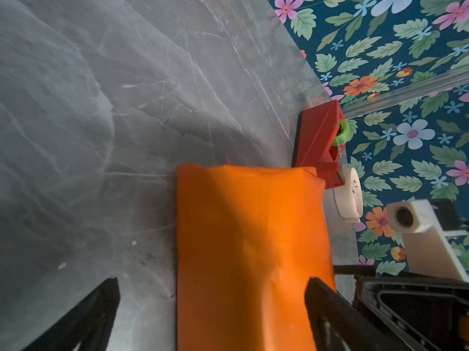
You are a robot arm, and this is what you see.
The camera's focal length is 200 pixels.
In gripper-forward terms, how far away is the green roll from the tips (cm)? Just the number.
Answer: 26.1
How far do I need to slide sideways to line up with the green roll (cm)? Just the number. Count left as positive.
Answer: -22.3
